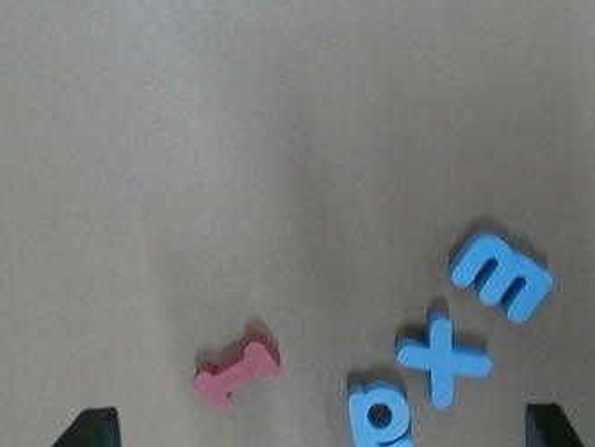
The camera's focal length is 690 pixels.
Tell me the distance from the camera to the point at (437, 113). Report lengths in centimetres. around 25.4 centimeters
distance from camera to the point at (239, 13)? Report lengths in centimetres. around 24.5 centimeters
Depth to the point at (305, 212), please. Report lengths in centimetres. around 26.6 centimeters
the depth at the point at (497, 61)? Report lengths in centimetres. around 24.8 centimeters
